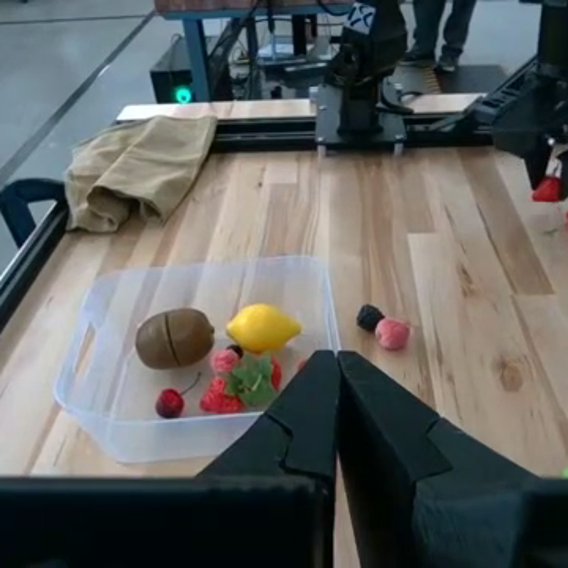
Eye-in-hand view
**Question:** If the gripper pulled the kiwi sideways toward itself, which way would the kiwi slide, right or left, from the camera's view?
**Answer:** Right

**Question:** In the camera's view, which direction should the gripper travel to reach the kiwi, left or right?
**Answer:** Left

